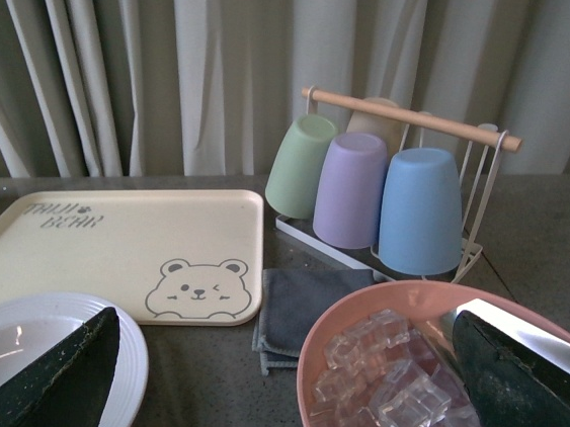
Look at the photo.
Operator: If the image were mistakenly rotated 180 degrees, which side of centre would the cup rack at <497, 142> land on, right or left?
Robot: left
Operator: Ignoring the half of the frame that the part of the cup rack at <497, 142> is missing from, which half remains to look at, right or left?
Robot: right
